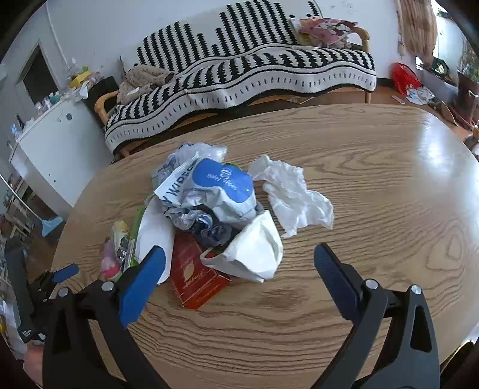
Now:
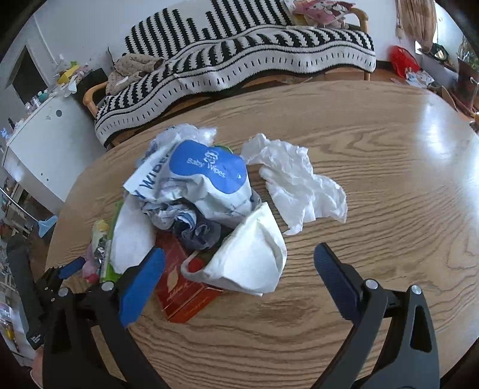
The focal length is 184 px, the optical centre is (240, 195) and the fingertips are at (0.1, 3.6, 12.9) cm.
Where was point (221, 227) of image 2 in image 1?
[231, 229]
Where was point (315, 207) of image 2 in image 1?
[307, 216]
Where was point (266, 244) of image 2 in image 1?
[267, 241]
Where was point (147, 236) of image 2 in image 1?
[168, 236]
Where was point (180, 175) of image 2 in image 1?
[202, 187]
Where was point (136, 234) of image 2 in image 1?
[158, 234]
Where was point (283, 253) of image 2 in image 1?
[280, 250]
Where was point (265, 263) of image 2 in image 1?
[265, 253]
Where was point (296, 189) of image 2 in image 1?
[292, 201]
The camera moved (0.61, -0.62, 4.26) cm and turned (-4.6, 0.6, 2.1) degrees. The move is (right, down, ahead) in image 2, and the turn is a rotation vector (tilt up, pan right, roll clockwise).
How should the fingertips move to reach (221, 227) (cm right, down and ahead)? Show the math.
Same point in image 1: (231, 229)
Lens distortion: small
With the camera's turn undone = (231, 229) rotated by (4.6, -0.6, -2.1) degrees = (230, 214)
Disparity in y = 214 - 227 = -13 px
Pixels from centre = 214 - 195 = 19 px
Depth = (focal length × move down - pixels from centre × move ahead) / disparity = (184 × (-0.62) - 19 × 4.26) / (-13) = (-114.08 - 80.94) / (-13) = -195.02 / (-13) = 15.0 cm
Right of the camera = (x - centre x) × depth / focal length = (221 - 240) × 15.0 / 184 = -1.5 cm
Down from the camera = (y - centre y) × depth / focal length = (227 - 195) × 15.0 / 184 = 2.6 cm
Offset = (right, down, depth) - fingertips = (-1.5, 2.6, 15.0) - (0.1, 3.6, 12.9) = (-1.6, -1.0, 2.1) cm
Between the fingers? no
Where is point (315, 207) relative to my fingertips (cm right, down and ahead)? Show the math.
Same point in image 1: (307, 216)
Lens distortion: small
With the camera's turn undone = (307, 216) rotated by (4.6, -0.6, -2.1) degrees = (305, 199)
Disparity in x = 305 - 315 = -10 px
Pixels from centre = 305 - 240 = 65 px
Depth = (focal length × move right - pixels from centre × move ahead) / disparity = (184 × 0.61 - 65 × 4.26) / (-10) = (112.24 - 276.9) / (-10) = -164.66 / (-10) = 16.5 cm
Right of the camera ≈ 7.1 cm
Down from the camera ≈ 1.1 cm
Offset = (right, down, depth) - fingertips = (7.1, 1.1, 16.5) - (0.1, 3.6, 12.9) = (7.0, -2.5, 3.6) cm
Between the fingers? no
